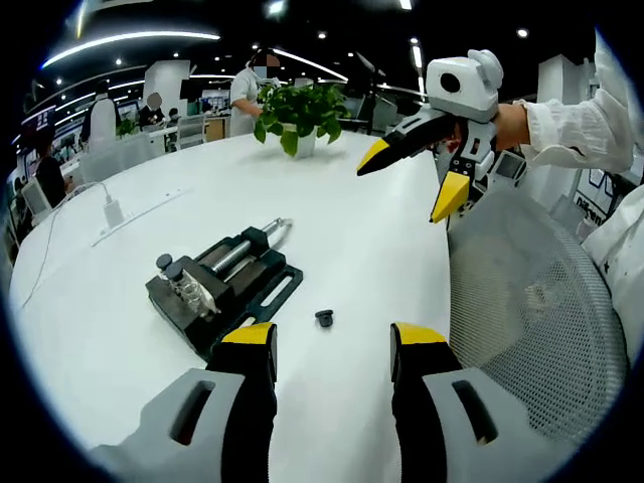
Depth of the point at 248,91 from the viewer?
125 centimeters.

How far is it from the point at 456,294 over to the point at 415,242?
12 centimeters.

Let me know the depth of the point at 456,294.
27 centimeters.

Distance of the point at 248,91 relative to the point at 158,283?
164 centimeters.

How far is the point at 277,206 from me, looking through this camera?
40 centimeters.

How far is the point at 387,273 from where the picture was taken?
27 centimeters.

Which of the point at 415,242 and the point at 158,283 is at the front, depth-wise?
The point at 158,283.

